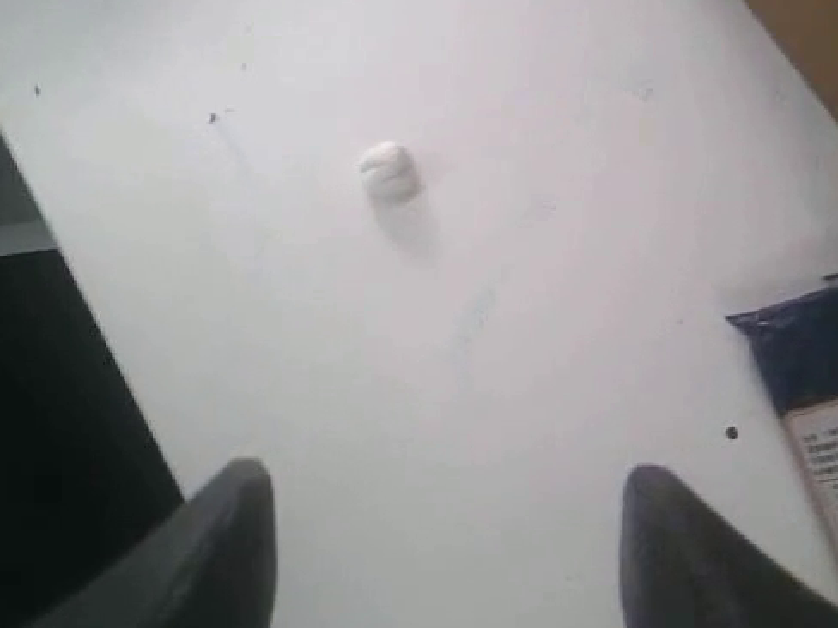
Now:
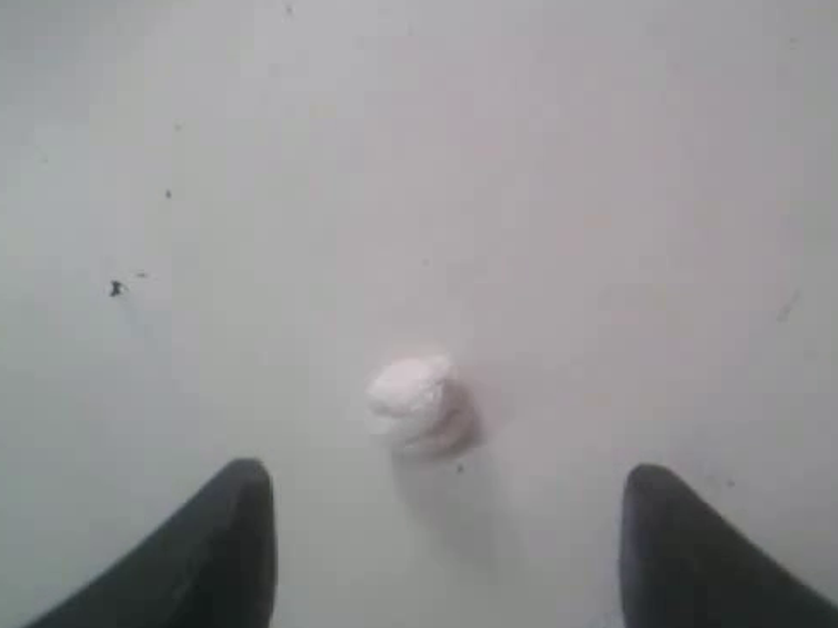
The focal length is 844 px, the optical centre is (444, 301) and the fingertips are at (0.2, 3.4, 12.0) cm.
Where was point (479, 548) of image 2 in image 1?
[421, 248]
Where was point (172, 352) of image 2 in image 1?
[246, 150]
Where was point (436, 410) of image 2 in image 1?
[396, 161]
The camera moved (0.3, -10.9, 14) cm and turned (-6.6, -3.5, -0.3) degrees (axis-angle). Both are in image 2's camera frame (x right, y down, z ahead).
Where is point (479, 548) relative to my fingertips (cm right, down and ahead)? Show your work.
In image 1: (421, 248)
Lens distortion: small
Corrected for the turn = (421, 248) rotated by (6.6, 3.5, 0.3) degrees = (473, 149)
Disparity in y = 149 - 548 = -399 px
Pixels from centre = 149 - 301 = -152 px
Depth = (focal length * move down - pixels from centre * move ahead) / disparity = (844 * (-10.9) - (-152) * 14) / (-399) = (-9199.6 - (-2128)) / (-399) = -7071.6 / (-399) = 17.7 cm
Right of the camera = (x - centre x) * depth / focal length = (479 - 444) * 17.7 / 844 = 0.7 cm
Down from the camera = (y - centre y) * depth / focal length = (548 - 301) * 17.7 / 844 = 5.2 cm
From the fingertips = (right, down, depth) - fingertips = (0.7, 5.2, 17.7) - (0.2, 3.4, 12.0) = (0.5, 1.8, 5.7) cm
Between the fingers? no
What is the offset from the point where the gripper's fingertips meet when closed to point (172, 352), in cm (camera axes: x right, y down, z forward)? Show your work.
In image 1: (246, 150)
Lens distortion: small
Corrected for the turn = (246, 150) rotated by (6.6, 3.5, 0.3) degrees = (296, 49)
Disparity in y = 49 - 352 = -303 px
Pixels from centre = 49 - 301 = -252 px
Depth = (focal length * move down - pixels from centre * move ahead) / disparity = (844 * (-10.9) - (-252) * 14) / (-303) = (-9199.6 - (-3528)) / (-303) = -5671.6 / (-303) = 18.7 cm
Right of the camera = (x - centre x) * depth / focal length = (172 - 444) * 18.7 / 844 = -6.0 cm
Down from the camera = (y - centre y) * depth / focal length = (352 - 301) * 18.7 / 844 = 1.1 cm
From the fingertips = (right, down, depth) - fingertips = (-6.0, 1.1, 18.7) - (0.2, 3.4, 12.0) = (-6.2, -2.3, 6.7) cm
Between the fingers? no
